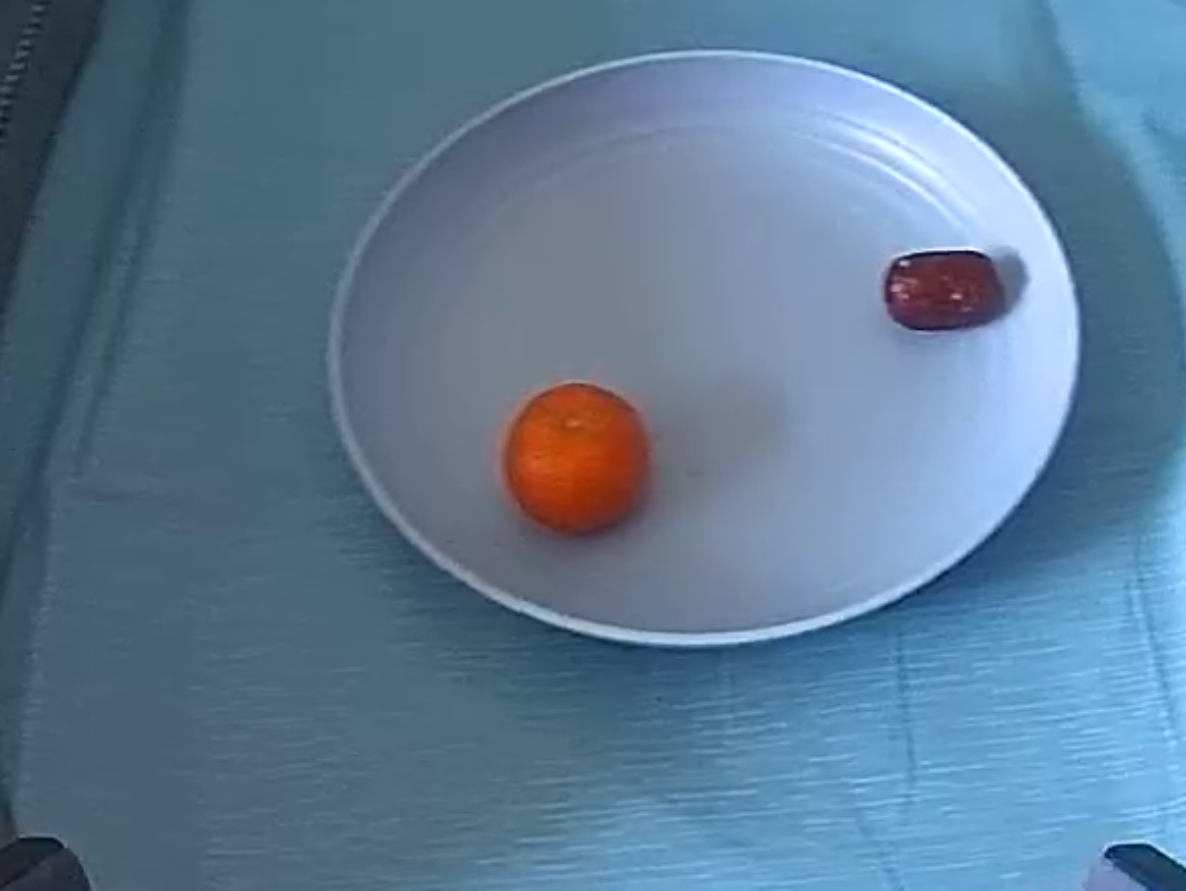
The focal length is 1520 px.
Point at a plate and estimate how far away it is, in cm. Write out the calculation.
Pixel: (679, 235)
Edge pixels: (329, 348), (1076, 348)
Apparent span = 1076 − 329 = 747 px
Physical span ≈ 19.9 cm
Distance from the camera = focal length × physical span ÷ apparent span = 1520 × 19.9 ÷ 747 = 40.5 cm
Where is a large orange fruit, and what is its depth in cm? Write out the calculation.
Pixel: (577, 447)
Edge pixels: (575, 382), (575, 533)
Apparent span = 533 − 382 = 151 px
Physical span ≈ 3.8 cm
Distance from the camera = focal length × physical span ÷ apparent span = 1520 × 3.8 ÷ 151 = 38.3 cm
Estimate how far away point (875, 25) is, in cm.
48.5
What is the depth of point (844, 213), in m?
0.43
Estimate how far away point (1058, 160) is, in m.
0.44
